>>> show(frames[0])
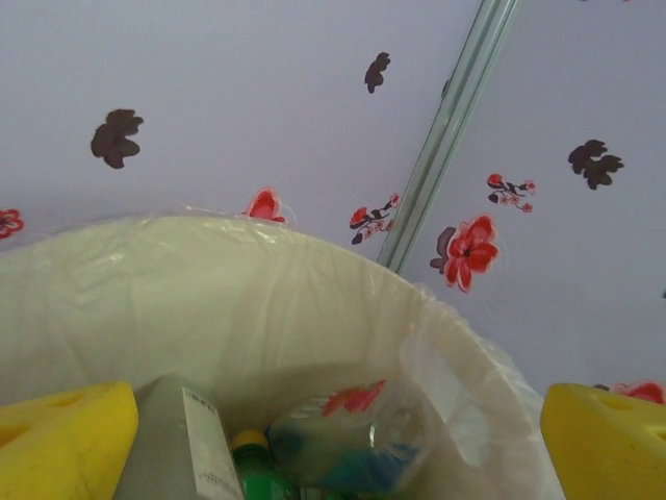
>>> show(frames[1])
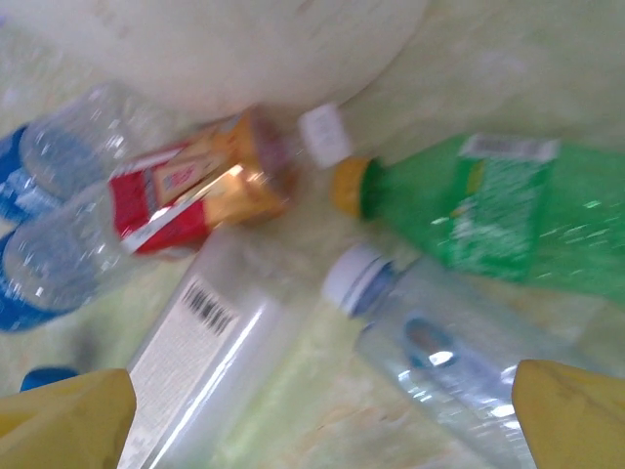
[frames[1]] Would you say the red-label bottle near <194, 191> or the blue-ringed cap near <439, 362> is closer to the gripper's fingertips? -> The blue-ringed cap
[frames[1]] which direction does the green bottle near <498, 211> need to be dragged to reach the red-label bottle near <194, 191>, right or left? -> Left
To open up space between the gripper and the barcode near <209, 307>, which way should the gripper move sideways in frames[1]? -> Right
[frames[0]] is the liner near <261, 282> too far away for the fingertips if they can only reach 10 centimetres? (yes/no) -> Yes
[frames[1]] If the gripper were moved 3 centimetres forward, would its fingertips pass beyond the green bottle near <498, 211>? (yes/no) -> No
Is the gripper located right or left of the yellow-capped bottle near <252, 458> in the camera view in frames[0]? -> Right
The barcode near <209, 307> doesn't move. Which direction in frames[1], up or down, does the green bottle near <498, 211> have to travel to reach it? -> Down
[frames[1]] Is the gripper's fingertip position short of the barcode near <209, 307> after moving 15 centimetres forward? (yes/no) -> No
